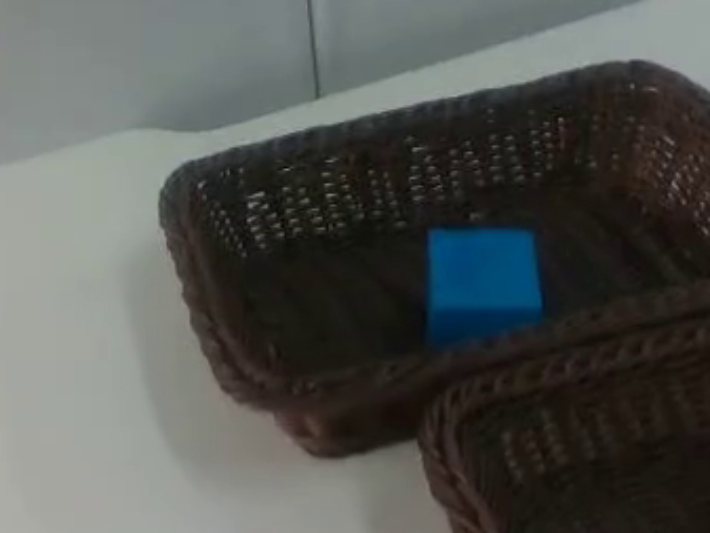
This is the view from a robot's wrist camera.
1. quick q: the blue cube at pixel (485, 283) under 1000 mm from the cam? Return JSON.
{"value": true}
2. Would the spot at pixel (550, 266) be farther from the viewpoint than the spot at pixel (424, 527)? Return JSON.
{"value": true}
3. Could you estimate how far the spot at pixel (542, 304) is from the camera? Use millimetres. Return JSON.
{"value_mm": 645}
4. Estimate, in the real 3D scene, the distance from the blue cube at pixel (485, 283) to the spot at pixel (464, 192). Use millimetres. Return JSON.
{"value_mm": 130}
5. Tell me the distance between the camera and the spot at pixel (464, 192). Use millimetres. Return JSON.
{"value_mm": 705}
